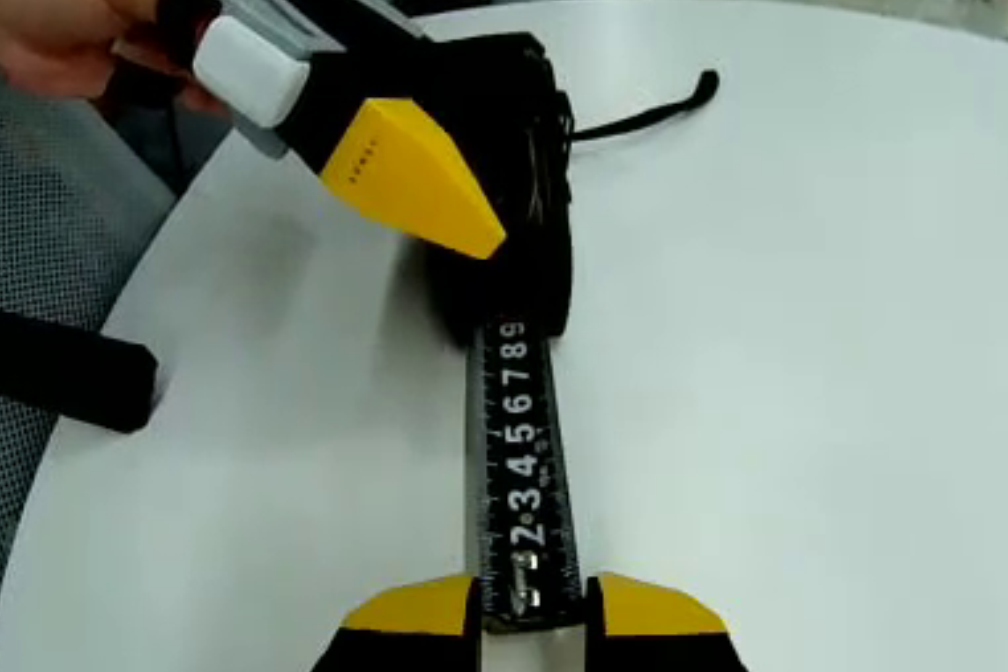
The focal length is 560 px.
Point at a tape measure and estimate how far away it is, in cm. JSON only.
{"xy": [525, 530], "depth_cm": 12.0}
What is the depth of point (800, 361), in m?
0.178
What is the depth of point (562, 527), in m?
0.121
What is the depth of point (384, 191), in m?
0.141
